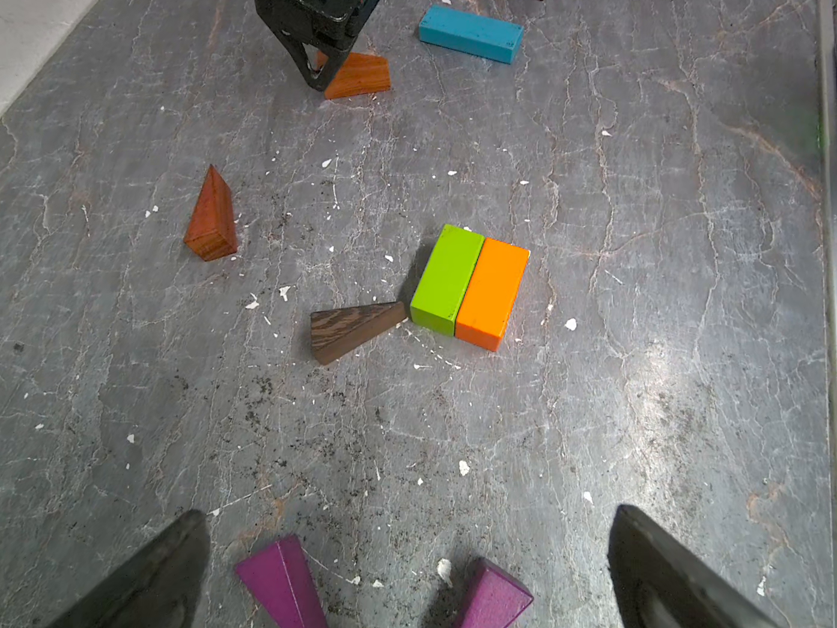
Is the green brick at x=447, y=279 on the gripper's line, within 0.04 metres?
yes
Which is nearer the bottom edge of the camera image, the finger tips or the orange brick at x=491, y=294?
the finger tips
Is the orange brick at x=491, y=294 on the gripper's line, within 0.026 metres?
no
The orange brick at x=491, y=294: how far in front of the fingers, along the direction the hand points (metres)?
0.164 metres
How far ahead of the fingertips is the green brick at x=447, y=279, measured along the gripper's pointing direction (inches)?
6.8 inches
